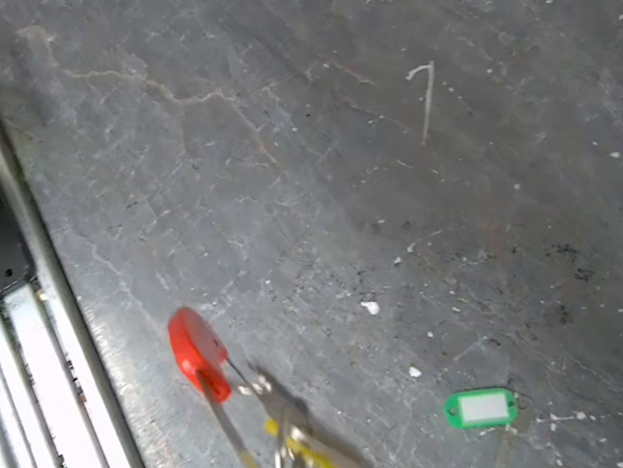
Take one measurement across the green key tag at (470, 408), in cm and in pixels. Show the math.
Actual size ~ 4.9 cm
Endpoints: (445, 411), (517, 404)
Size in the image = sqrt((517 - 445)**2 + (411 - 404)**2) = 72 px
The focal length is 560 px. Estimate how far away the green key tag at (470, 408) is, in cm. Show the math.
Distance = focal length * actual size / size in the image = 560 * 4.9 / 72 = 38.1 cm
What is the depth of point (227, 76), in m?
0.47
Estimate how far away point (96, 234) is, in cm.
43.9
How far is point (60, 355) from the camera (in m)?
0.42
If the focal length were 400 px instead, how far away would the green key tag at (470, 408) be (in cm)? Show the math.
Distance = focal length * actual size / size in the image = 400 * 4.9 / 72 = 27.2 cm
